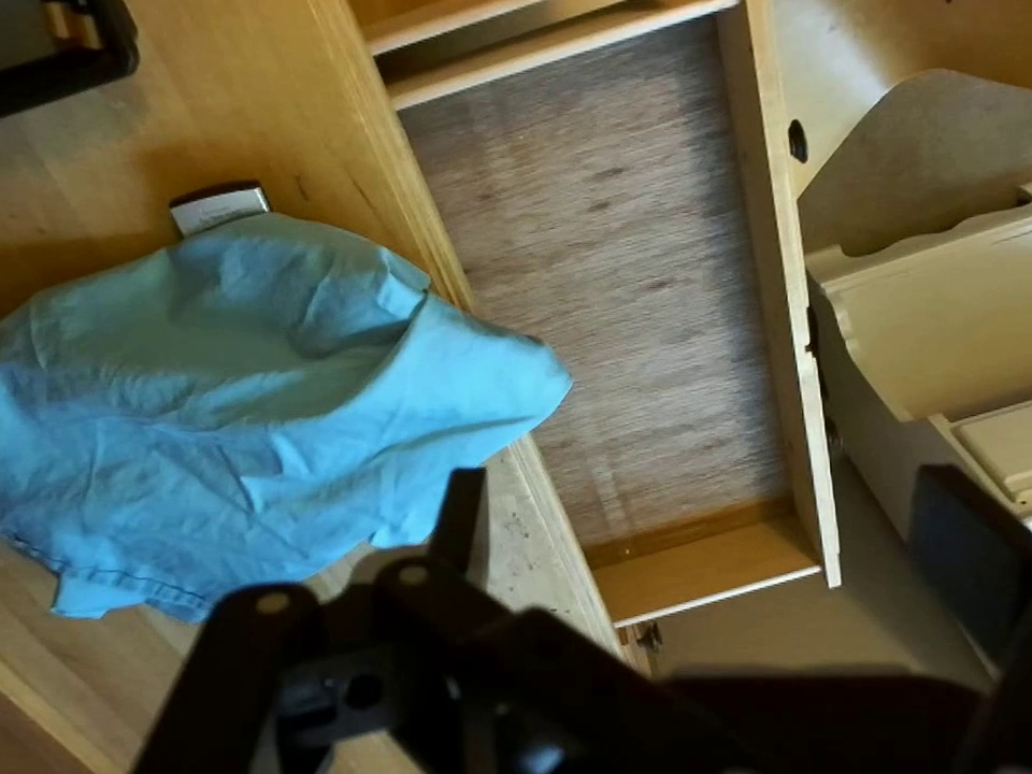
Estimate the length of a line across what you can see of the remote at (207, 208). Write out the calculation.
Real size ≈ 5.2 cm
Opposite edges: (173, 219), (263, 192)
Size in the image = √((263 - 173)² + (219 - 192)²) = 94 px
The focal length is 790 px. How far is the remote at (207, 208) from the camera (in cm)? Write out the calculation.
Depth = focal length × real size / size in the image = 790 × 5.2 / 94 = 43.7 cm
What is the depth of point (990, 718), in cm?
7.7
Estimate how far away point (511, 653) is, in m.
0.090
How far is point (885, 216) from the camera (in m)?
1.240
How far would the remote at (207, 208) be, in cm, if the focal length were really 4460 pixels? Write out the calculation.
Depth = focal length × real size / size in the image = 4460 × 5.2 / 94 = 246.7 cm
